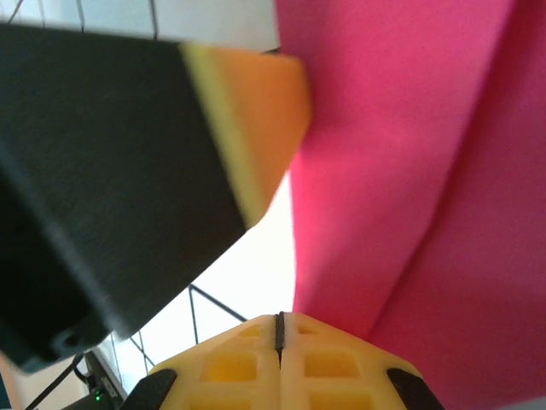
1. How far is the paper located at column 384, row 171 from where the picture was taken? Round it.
8 cm.
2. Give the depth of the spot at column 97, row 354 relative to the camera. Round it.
That's 45 cm.
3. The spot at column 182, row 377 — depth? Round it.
6 cm or so.
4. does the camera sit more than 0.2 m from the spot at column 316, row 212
No
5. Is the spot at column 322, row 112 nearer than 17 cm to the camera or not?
Yes
